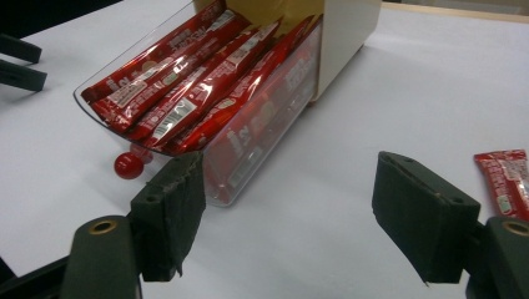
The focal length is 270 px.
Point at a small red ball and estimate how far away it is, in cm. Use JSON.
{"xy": [127, 163], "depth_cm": 16.5}
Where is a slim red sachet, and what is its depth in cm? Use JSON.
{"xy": [182, 36], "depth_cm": 22.1}
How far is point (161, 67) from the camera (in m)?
0.203
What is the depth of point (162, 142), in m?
0.157
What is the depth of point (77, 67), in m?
0.342
